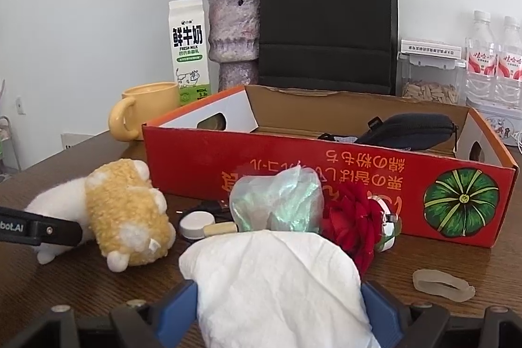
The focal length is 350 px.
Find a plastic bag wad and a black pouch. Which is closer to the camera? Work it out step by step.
Plastic bag wad: pixel (275, 204), depth ≈ 21.8 cm
Black pouch: pixel (411, 133), depth ≈ 28.3 cm
Compare the depths: 21.8 < 28.3
Answer: plastic bag wad
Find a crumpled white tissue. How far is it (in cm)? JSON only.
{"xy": [280, 288], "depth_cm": 13.6}
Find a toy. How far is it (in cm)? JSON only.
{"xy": [125, 213], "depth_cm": 21.5}
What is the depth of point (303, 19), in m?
0.569
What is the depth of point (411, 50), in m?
0.471
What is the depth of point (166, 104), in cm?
49.5
